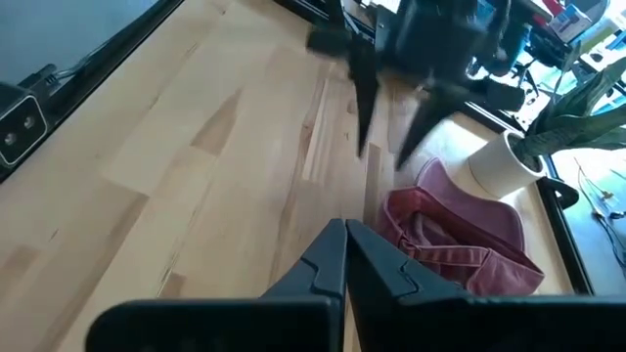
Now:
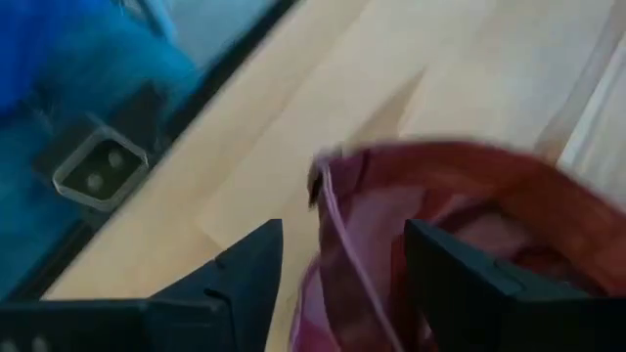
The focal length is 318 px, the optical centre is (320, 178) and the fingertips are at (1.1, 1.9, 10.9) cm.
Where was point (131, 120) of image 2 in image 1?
[41, 94]
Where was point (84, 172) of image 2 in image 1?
[9, 128]
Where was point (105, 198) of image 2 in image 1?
[11, 157]
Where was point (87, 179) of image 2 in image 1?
[8, 135]
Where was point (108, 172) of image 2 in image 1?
[21, 132]
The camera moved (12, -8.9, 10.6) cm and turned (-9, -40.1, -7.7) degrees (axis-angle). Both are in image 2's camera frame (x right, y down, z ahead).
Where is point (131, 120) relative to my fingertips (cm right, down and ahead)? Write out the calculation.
Match in image 1: (41, 94)
Lens distortion: small
Corrected for the turn = (41, 94) rotated by (9, 40.1, 7.7) degrees = (321, 49)
Shift in x = 321 - 131 = 190 px
Pixels from centre = 321 - 320 = 1 px
Depth = (focal length * move right - pixels from centre * move ahead) / shift = (318 * 12 - 1 * 10.6) / 190 = (3816 - 10.6) / 190 = 3805.4 / 190 = 20.0 cm
Right of the camera ≈ -12.0 cm
Down from the camera ≈ -3.7 cm
From the fingertips = (right, down, depth) - fingertips = (-12.0, -3.7, 20.0) - (1.1, 1.9, 10.9) = (-13.1, -5.6, 9.1) cm
Would the fingertips close on that exact spot? no
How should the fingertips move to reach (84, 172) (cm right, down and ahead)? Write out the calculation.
Match in image 1: (9, 128)
Lens distortion: small
Corrected for the turn = (9, 128) rotated by (9, 40.1, 7.7) degrees = (301, 77)
Shift in x = 301 - 84 = 217 px
Pixels from centre = 301 - 320 = -19 px
Depth = (focal length * move right - pixels from centre * move ahead) / shift = (318 * 12 - (-19) * 10.6) / 217 = (3816 - (-201.4)) / 217 = 4017.4 / 217 = 18.5 cm
Right of the camera ≈ -13.9 cm
Down from the camera ≈ -0.4 cm
From the fingertips = (right, down, depth) - fingertips = (-13.9, -0.4, 18.5) - (1.1, 1.9, 10.9) = (-15.0, -2.3, 7.6) cm
Would the fingertips close on that exact spot? no
